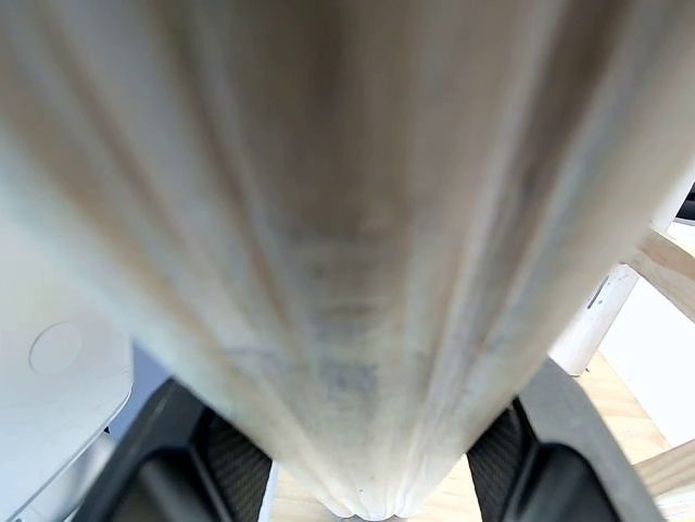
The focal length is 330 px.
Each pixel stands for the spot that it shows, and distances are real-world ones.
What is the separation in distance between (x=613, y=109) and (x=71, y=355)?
0.647 ft

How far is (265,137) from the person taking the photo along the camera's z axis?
4.1 centimetres

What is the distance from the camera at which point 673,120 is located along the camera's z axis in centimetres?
3.9

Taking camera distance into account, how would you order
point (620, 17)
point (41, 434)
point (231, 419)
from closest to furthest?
point (620, 17) < point (231, 419) < point (41, 434)

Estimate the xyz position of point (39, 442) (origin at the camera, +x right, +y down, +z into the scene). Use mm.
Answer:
(-139, 71, 140)

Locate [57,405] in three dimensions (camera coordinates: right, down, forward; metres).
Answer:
(-0.133, 0.056, 0.144)

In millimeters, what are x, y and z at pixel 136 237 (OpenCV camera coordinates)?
(-32, -5, 46)

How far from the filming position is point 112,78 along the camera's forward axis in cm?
3.7

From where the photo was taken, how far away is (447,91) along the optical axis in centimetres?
3.8

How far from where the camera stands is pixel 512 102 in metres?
0.04

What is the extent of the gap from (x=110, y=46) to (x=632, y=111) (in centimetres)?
5.9

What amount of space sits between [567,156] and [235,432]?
0.233 feet

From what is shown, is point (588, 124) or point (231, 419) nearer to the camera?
point (588, 124)

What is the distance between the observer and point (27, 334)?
127 mm

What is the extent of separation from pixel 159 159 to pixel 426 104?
0.110 ft

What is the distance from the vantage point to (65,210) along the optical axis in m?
0.04

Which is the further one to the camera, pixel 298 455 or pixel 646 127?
pixel 298 455

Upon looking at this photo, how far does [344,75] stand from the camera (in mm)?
37

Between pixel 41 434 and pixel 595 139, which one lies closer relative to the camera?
pixel 595 139

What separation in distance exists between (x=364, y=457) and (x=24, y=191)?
7.3 centimetres

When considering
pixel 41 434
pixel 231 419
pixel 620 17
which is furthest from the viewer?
pixel 41 434

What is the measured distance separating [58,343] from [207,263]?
0.14 meters

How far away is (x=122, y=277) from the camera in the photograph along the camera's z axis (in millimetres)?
50
